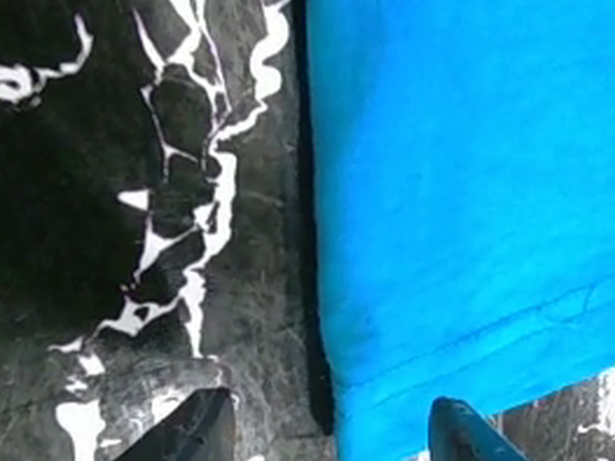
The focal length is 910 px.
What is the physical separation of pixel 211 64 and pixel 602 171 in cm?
7.8

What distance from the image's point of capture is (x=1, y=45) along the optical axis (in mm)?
122

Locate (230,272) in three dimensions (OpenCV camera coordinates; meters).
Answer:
(-0.013, 0.007, 0.153)

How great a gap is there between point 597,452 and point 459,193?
0.341ft

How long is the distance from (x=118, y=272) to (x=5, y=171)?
24 millimetres

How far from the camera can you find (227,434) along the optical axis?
14.6cm

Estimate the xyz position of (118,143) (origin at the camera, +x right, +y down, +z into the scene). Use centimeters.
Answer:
(-2.7, -1.2, 13.5)

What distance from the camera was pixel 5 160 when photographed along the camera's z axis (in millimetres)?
129

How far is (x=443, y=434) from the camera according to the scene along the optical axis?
0.138m

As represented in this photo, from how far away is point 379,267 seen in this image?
0.157 m

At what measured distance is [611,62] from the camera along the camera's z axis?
0.161m

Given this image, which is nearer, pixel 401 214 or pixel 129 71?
pixel 129 71

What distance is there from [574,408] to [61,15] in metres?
0.148

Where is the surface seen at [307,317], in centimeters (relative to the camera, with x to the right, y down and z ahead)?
(0.0, 1.6, 16.5)

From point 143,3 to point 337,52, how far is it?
2.9 centimetres

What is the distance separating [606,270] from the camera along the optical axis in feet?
0.605

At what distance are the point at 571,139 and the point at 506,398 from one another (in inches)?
2.24

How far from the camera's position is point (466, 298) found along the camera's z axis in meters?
0.169

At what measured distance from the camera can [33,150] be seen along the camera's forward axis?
5.12 inches

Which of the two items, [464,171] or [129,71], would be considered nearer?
[129,71]

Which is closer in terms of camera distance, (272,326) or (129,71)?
(129,71)
